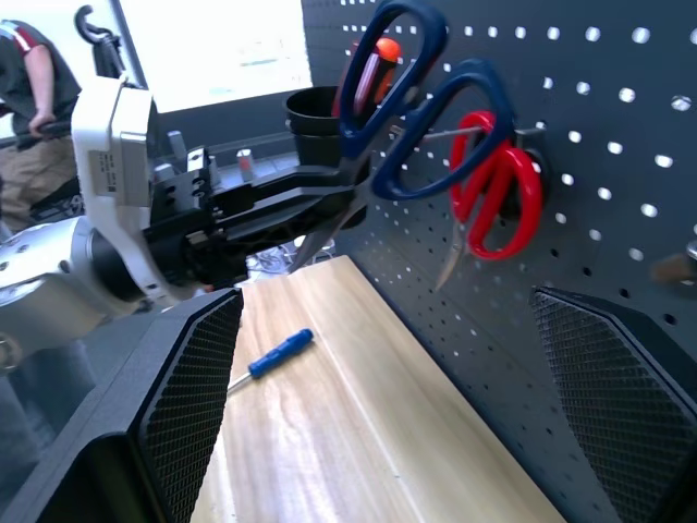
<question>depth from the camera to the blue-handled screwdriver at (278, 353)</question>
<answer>48.7 cm</answer>
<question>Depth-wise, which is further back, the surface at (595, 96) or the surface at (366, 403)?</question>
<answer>the surface at (366, 403)</answer>
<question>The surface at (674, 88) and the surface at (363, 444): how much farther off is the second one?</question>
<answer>22.6 cm</answer>
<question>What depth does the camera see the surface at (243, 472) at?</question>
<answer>38.0 cm</answer>
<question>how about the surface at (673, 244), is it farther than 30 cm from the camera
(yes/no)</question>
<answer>no</answer>
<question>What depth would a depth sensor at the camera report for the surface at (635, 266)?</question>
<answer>19.9 cm</answer>
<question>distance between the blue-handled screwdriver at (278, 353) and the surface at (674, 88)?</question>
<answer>41.8 cm</answer>
